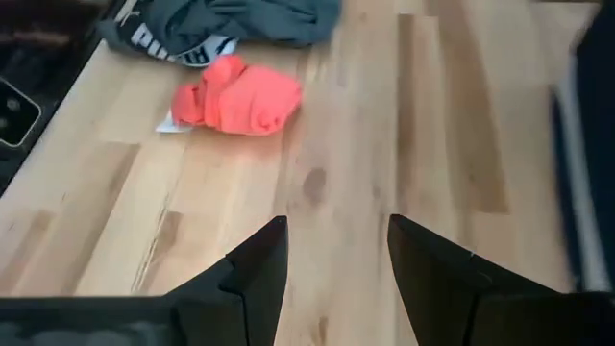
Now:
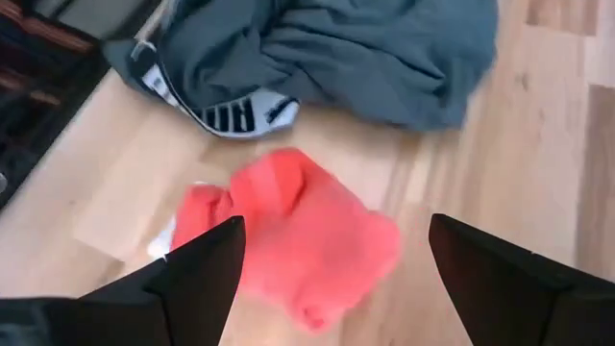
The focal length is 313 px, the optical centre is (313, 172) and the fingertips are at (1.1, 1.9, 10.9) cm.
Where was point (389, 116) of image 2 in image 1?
[288, 35]
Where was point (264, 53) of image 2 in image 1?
[208, 9]
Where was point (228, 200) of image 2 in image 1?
[204, 82]
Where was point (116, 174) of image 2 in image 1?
[121, 101]
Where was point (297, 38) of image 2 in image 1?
[226, 1]
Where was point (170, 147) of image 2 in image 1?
[155, 81]
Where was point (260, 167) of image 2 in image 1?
[219, 63]
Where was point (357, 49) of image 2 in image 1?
[261, 2]
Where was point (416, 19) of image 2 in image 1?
out of view
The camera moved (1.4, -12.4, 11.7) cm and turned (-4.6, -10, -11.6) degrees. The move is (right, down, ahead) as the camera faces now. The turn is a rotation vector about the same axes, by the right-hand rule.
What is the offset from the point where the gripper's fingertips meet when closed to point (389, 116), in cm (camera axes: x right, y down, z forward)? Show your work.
Match in image 1: (288, 35)
Lens distortion: small
Without the rotation = (288, 35) rotated by (4.6, 10, 11.6) degrees = (375, 6)
Parallax in y = 6 - 116 = -110 px
Pixels from centre = 6 - 172 = -166 px
Depth = (focal length * move down - pixels from centre * move ahead) / parallax = (313 * (-12.4) - (-166) * 11.7) / (-110) = (-3881.2 - (-1942.2)) / (-110) = -1939 / (-110) = 17.6 cm
Right of the camera = (x - centre x) * depth / focal length = (389 - 313) * 17.6 / 313 = 4.3 cm
Down from the camera = (y - centre y) * depth / focal length = (116 - 172) * 17.6 / 313 = -3.1 cm
Offset = (right, down, depth) - fingertips = (4.3, -3.1, 17.6) - (1.1, 1.9, 10.9) = (3.2, -5.0, 6.7) cm
Would closing now pinch that exact spot? no
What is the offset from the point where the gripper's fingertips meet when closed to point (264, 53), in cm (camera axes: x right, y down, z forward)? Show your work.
Match in image 1: (208, 9)
Lens distortion: small
Without the rotation = (208, 9) rotated by (4.6, 10, 11.6) degrees = (299, -31)
Parallax in y = -31 - 53 = -84 px
Pixels from centre = -31 - 172 = -203 px
Depth = (focal length * move down - pixels from centre * move ahead) / parallax = (313 * (-12.4) - (-203) * 11.7) / (-84) = (-3881.2 - (-2375.1)) / (-84) = -1506.1 / (-84) = 17.9 cm
Right of the camera = (x - centre x) * depth / focal length = (264 - 313) * 17.9 / 313 = -2.8 cm
Down from the camera = (y - centre y) * depth / focal length = (53 - 172) * 17.9 / 313 = -6.8 cm
Offset = (right, down, depth) - fingertips = (-2.8, -6.8, 17.9) - (1.1, 1.9, 10.9) = (-3.9, -8.7, 7.0) cm
Would closing now pinch that exact spot? no
